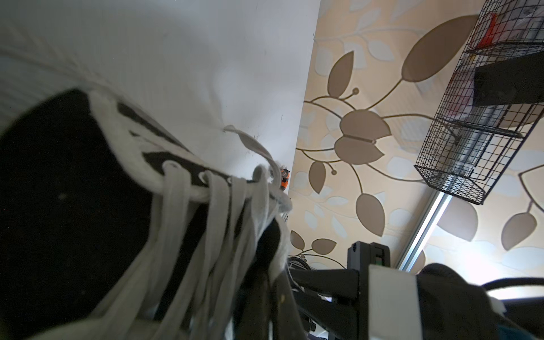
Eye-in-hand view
(1) I want to know how far the surface at <213, 117> is from the camera. (Unit: cm) Return JSON.
Solution: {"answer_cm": 16.6}
(2) I want to know how far the surface at <340, 169> is from the camera. (Unit: cm) Return JSON.
Solution: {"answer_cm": 60.2}
(3) I want to know how far the surface at <303, 145> is from the camera. (Unit: cm) Return JSON.
Solution: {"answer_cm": 62.0}
